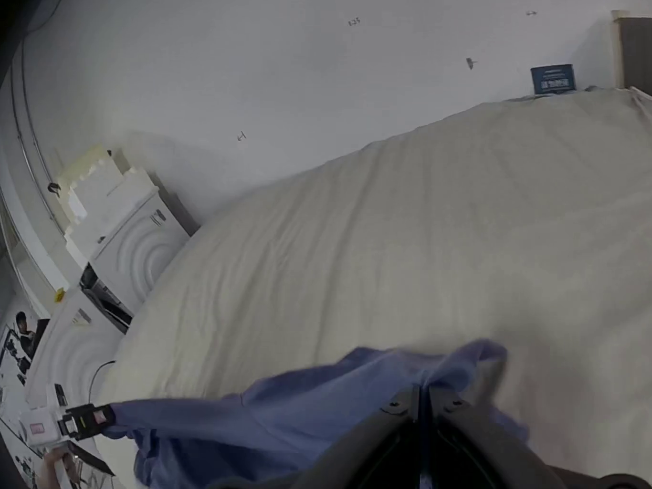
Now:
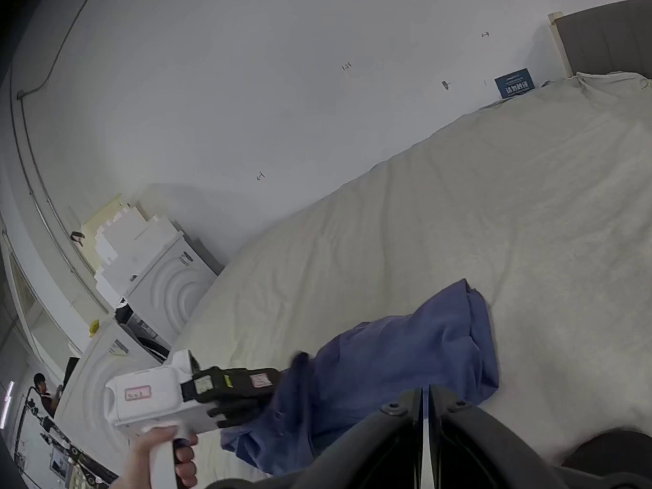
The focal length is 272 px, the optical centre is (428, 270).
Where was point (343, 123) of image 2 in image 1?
[340, 89]
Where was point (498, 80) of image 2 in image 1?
[534, 70]
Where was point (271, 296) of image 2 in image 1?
[211, 312]
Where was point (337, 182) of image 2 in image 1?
[324, 155]
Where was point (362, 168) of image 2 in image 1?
[355, 144]
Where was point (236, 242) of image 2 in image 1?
[212, 203]
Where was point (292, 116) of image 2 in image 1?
[283, 74]
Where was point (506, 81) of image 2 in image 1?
[543, 73]
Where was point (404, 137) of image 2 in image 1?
[409, 116]
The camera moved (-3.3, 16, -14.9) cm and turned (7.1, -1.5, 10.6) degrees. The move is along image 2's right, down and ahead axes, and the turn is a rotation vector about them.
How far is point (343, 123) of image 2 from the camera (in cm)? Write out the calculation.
Match in image 1: (340, 89)
Lens distortion: too large to triangulate
Depth by eye ≈ 106.9 cm
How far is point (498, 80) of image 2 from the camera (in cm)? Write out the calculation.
Match in image 1: (534, 70)
Lens distortion: too large to triangulate
Depth by eye ≈ 101.7 cm
